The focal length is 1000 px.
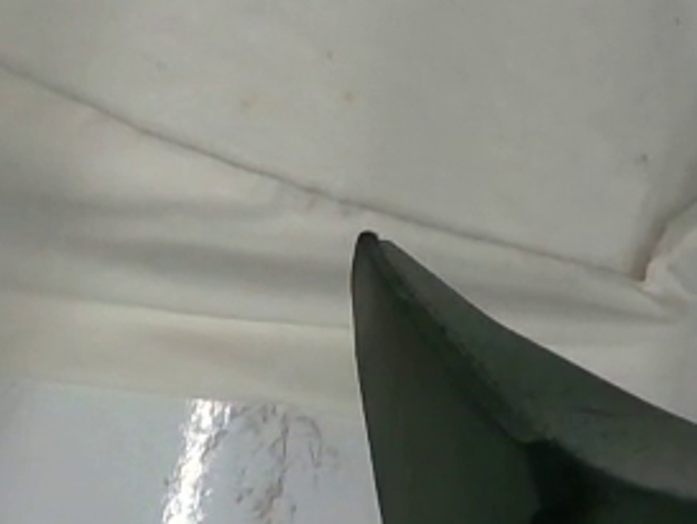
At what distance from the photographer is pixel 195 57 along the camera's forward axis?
36.3cm

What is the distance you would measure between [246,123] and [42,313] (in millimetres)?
106

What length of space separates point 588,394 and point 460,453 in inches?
0.51

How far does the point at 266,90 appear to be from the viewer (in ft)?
1.266

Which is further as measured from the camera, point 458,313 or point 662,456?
point 458,313

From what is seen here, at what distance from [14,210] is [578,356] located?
0.311 meters

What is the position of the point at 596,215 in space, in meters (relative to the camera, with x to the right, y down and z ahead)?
(0.121, -0.024, 0.525)

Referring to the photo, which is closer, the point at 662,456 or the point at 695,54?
the point at 662,456

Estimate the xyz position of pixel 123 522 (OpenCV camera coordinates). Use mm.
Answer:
(-83, 95, 372)

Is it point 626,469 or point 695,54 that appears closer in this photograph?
point 626,469

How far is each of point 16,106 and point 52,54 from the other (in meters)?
0.022

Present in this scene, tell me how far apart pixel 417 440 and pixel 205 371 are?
28.0cm

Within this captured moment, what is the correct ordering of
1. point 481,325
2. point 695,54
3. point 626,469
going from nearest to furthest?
point 626,469 < point 481,325 < point 695,54

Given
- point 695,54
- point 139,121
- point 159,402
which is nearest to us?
point 139,121

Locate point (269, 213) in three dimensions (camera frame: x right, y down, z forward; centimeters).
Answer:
(-3.1, -1.9, 39.5)

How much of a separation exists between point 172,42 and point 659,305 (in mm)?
325

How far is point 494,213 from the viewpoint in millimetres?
477

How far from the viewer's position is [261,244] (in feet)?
1.294

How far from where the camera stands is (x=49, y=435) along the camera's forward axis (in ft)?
1.139

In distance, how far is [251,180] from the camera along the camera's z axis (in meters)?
0.387

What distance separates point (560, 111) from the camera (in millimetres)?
498

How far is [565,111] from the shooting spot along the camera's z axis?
50.1cm

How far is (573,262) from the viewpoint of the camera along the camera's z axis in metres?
0.518
